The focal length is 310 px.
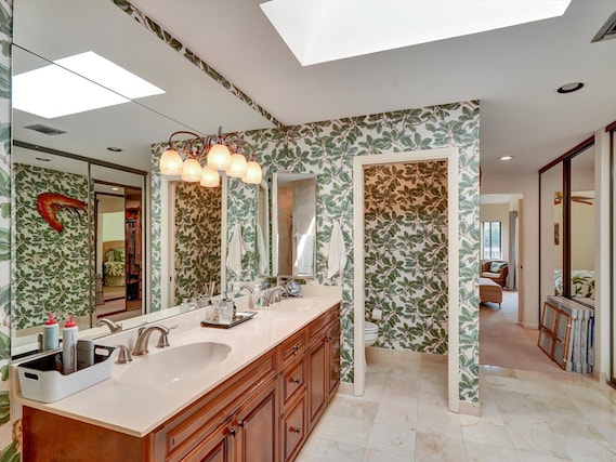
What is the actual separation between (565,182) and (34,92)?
5.22 metres

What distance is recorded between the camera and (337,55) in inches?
74.1

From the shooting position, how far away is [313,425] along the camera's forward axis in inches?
86.7

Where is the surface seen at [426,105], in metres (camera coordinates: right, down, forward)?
(0.96, -1.02, 2.49)

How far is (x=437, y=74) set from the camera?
201 cm

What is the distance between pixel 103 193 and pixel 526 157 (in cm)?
473

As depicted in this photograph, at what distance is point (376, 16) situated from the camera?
1765 millimetres

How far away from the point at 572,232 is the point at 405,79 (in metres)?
3.89

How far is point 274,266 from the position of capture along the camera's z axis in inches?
116

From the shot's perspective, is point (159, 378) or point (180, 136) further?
point (180, 136)

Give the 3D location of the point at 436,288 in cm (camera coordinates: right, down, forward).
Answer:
(146, 65, 346)

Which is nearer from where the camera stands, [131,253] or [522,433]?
[131,253]

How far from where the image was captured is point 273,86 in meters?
2.21

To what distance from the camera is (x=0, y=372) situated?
3.62 ft

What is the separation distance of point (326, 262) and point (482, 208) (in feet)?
28.3

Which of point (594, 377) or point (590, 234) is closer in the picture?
point (594, 377)

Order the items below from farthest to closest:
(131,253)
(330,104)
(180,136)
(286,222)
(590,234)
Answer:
(590,234), (286,222), (330,104), (180,136), (131,253)

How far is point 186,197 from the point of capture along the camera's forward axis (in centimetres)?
206

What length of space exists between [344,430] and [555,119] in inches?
128

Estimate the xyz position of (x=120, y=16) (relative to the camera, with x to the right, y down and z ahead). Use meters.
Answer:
(-0.83, -0.96, 1.44)

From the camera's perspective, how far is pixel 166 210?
1.90m

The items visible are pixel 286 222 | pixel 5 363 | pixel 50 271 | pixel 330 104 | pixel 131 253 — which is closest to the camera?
pixel 5 363

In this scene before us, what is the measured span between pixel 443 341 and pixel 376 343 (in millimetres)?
742
